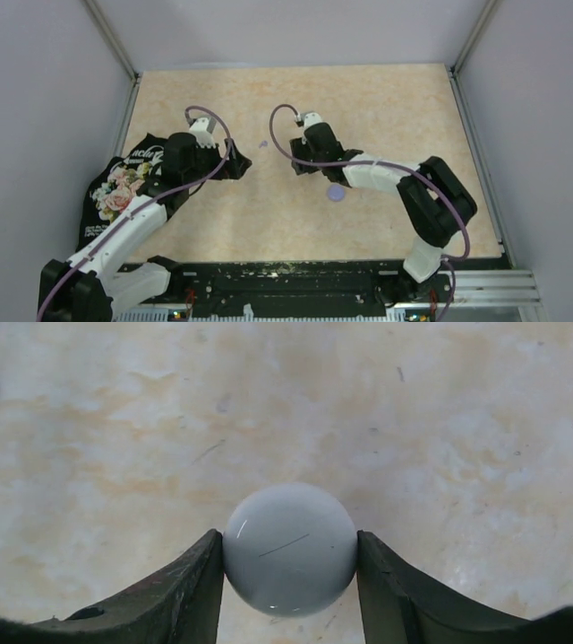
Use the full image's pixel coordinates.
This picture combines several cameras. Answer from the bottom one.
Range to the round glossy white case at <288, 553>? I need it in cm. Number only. 13.0
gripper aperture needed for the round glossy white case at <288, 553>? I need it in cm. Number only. 4.6
